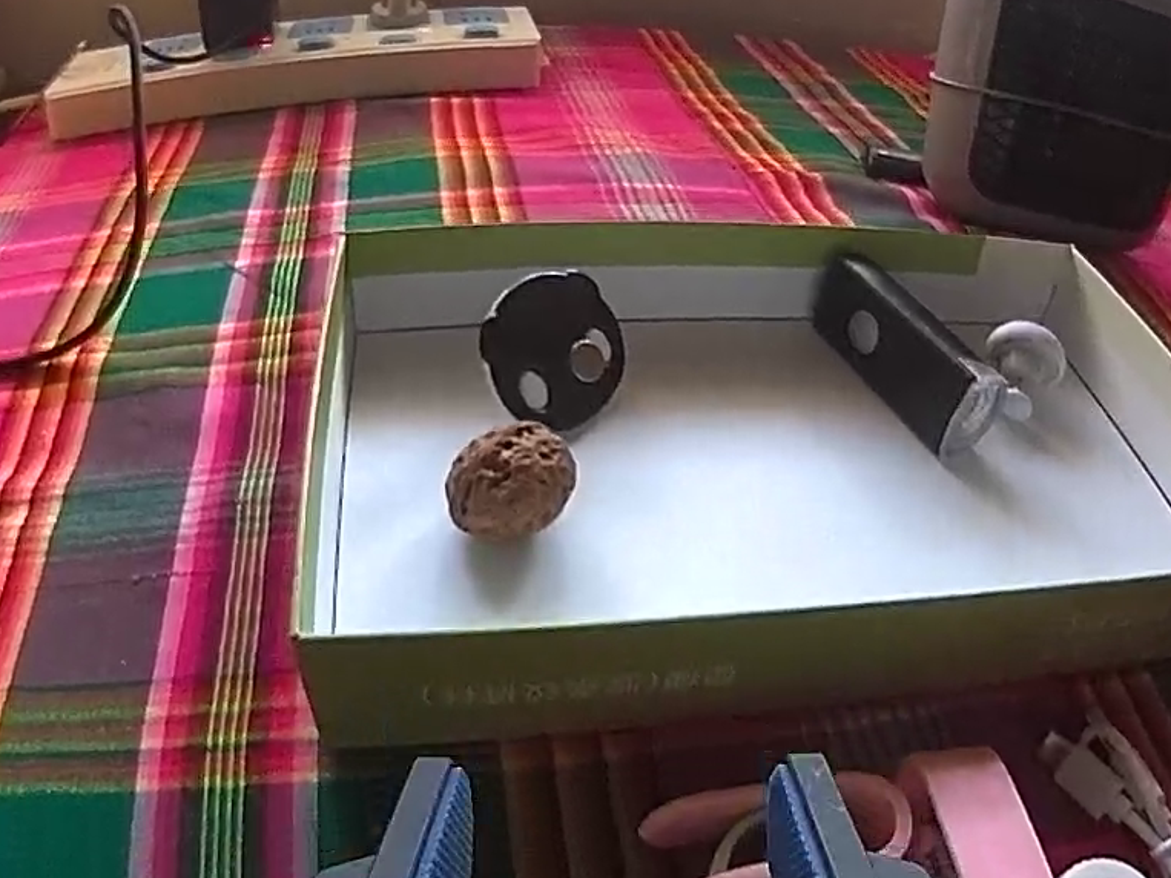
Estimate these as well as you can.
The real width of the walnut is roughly 3.1 cm.
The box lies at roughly 18.2 cm from the camera.
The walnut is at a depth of 20.5 cm.
